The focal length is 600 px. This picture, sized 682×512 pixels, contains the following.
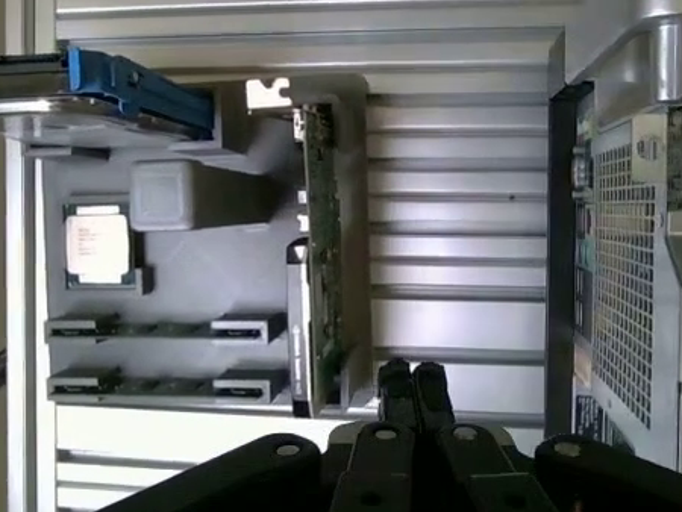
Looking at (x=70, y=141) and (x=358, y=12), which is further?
(x=358, y=12)

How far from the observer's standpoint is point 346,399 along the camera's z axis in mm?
339

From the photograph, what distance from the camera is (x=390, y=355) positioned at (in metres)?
0.378

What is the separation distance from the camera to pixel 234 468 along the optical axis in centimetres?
9.9

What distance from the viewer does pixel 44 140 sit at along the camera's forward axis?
32.8 centimetres

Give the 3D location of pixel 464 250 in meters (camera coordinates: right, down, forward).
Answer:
(0.076, -0.003, 0.365)

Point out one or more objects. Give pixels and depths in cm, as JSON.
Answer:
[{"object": "holder", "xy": [184, 350], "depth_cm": 38.9}]

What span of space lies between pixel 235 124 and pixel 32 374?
9.10 inches

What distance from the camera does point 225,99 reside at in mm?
341

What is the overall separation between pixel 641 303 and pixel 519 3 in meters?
0.209

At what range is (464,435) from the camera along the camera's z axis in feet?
0.376

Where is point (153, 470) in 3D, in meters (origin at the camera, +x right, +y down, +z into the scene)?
(-0.124, 0.143, 0.410)

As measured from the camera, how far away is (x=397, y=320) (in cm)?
37.6

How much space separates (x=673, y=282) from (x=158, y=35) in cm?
33.9

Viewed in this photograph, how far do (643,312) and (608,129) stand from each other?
9.4 centimetres

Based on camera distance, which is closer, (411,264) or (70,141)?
(70,141)

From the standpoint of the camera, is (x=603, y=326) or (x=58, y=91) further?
(x=603, y=326)

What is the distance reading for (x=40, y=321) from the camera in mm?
422
